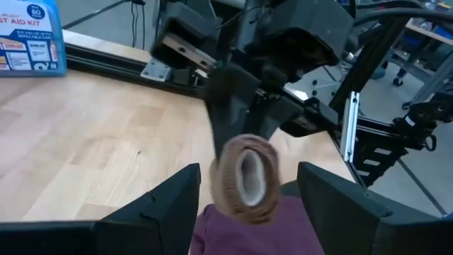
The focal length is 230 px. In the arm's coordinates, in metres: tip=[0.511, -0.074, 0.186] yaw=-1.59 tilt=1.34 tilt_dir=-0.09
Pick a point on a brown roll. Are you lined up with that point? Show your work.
Brown roll: at (244, 170)
Going straight down, the gripper lands at: (249, 169)
Error right in the image ≈ -0.002 m
Error up in the image ≈ 0.001 m
Image right, in the arm's axes = (cos(yaw), sin(yaw)) = (cos(-1.59), sin(-1.59)) = (-0.019, -1.000)
Image up, in the arm's axes = (-sin(yaw), cos(yaw)) = (1.000, -0.019)
Move = error right × image right + error up × image up = -0.002 × (-0.019, -1.000) + 0.001 × (1.000, -0.019) = (0.001, 0.002) m
Goal = tip + move = (0.511, -0.074) + (0.001, 0.002) = (0.512, -0.072) m
Distance to move = √(0.001² + 0.002²) = 0.002 m
Lined up (within 0.02 m)? 0.002 < 0.02, so yes
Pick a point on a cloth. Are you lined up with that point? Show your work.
Cloth: at (225, 236)
Going straight down, the gripper lands at: (249, 169)
Error right in the image ≈ 0.020 m, after correcting for the viewing angle (in raw pixels, the point is left of the landing spot)
Error up in the image ≈ 0.039 m, after correcting for the viewing angle (in raw pixels, the point is below the landing spot)
Image right, in the arm's axes = (cos(yaw), sin(yaw)) = (cos(-1.59), sin(-1.59)) = (-0.019, -1.000)
Image up, in the arm's axes = (-sin(yaw), cos(yaw)) = (1.000, -0.019)
Move = error right × image right + error up × image up = 0.020 × (-0.019, -1.000) + 0.039 × (1.000, -0.019) = (0.039, -0.021) m
Goal = tip + move = (0.511, -0.074) + (0.039, -0.021) = (0.550, -0.095) m
Distance to move = √(0.039² + (-0.021)²) = 0.044 m
Lined up (within 0.02 m)? 0.044 ≥ 0.02, so no
